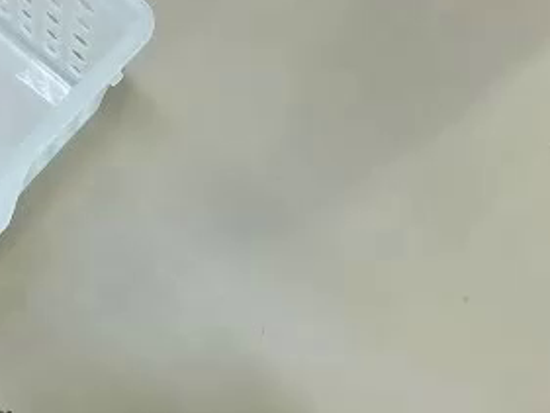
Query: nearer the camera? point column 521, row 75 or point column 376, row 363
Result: Point column 376, row 363.
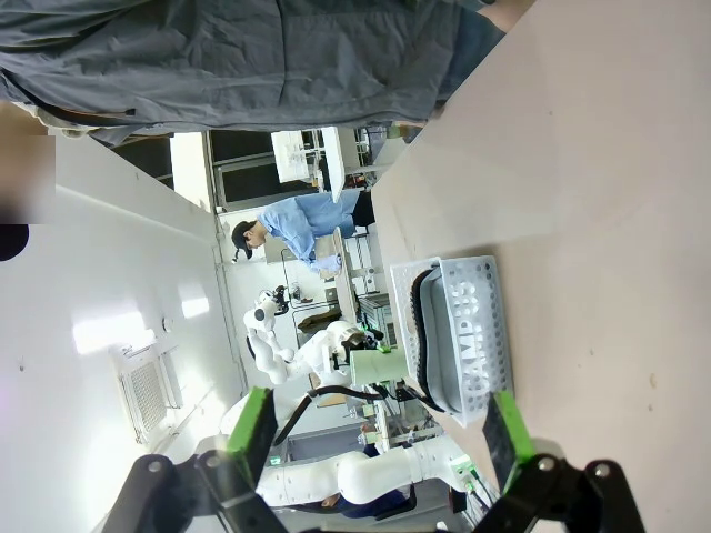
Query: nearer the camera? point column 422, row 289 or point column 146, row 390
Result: Point column 422, row 289.
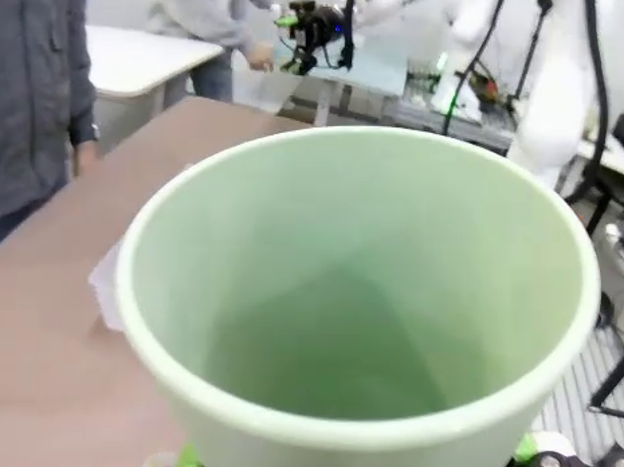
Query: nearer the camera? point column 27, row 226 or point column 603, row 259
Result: Point column 27, row 226.
